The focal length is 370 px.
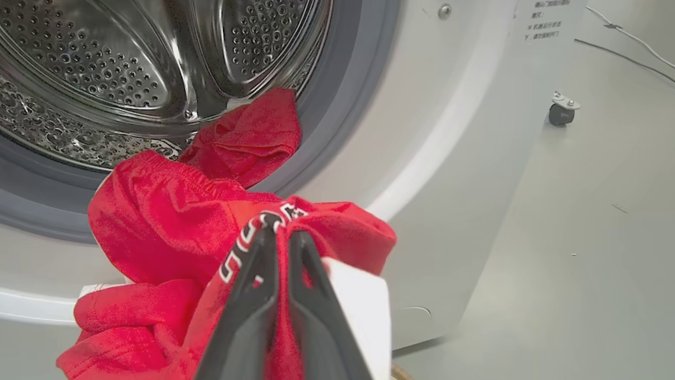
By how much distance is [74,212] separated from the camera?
246 mm

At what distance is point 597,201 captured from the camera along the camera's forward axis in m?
0.82

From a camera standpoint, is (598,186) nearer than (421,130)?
No

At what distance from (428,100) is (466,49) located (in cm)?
3.9

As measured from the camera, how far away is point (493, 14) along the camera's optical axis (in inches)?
9.49

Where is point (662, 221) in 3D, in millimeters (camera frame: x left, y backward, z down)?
(-623, -773, 62)

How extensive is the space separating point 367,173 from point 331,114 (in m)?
0.06

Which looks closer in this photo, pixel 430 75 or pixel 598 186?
pixel 430 75

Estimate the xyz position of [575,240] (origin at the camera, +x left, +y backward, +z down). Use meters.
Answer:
(-0.447, -0.751, 0.096)

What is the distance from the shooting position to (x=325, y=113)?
26.3 centimetres

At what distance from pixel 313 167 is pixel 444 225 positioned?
0.15 meters

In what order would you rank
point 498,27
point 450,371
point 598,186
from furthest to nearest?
1. point 598,186
2. point 450,371
3. point 498,27

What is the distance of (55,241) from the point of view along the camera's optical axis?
0.25 metres

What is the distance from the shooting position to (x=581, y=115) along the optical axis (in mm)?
1068

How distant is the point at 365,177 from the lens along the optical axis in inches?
11.90

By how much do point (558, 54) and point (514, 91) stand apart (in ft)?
0.12

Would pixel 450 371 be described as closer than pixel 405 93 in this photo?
No

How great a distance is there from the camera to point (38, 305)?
263 millimetres

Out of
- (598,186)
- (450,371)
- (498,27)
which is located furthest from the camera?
(598,186)

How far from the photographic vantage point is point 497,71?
264 mm

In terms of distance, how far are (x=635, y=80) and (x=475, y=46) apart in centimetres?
127.8

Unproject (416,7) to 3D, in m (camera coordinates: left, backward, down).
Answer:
(-0.047, -0.235, -0.111)

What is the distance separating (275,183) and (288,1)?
36.9 centimetres
